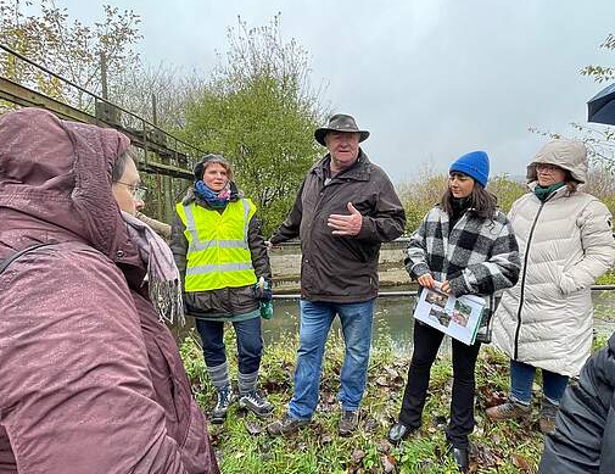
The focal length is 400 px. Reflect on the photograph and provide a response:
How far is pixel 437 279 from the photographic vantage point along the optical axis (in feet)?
8.29

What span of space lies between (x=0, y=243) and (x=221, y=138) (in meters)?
12.9

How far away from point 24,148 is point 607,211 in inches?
115

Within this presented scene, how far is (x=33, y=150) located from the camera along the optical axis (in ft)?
3.16

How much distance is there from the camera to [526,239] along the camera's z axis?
2630 mm

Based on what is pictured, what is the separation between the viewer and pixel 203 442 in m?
1.24

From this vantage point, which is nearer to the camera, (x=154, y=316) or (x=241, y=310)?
(x=154, y=316)

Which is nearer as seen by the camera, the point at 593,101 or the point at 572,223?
the point at 572,223

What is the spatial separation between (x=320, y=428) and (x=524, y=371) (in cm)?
147

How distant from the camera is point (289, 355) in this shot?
3839mm

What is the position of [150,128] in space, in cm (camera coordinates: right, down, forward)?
(-446, -310, 1138)

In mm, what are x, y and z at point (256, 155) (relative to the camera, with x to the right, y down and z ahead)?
(-1655, -2672, 12933)

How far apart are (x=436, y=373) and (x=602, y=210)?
5.80 feet

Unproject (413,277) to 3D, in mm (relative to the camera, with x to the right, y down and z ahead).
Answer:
(695, 260, 2595)

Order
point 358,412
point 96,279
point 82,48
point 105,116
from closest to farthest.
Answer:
point 96,279, point 358,412, point 105,116, point 82,48

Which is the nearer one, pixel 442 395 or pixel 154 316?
pixel 154 316

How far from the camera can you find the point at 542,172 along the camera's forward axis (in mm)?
2535

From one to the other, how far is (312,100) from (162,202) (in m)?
6.04

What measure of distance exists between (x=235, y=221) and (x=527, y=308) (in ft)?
6.88

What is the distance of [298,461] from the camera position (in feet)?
7.90

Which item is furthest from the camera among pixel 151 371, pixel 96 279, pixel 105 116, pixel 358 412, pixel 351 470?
pixel 105 116

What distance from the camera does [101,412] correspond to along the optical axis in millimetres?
771

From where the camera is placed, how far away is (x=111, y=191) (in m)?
1.06
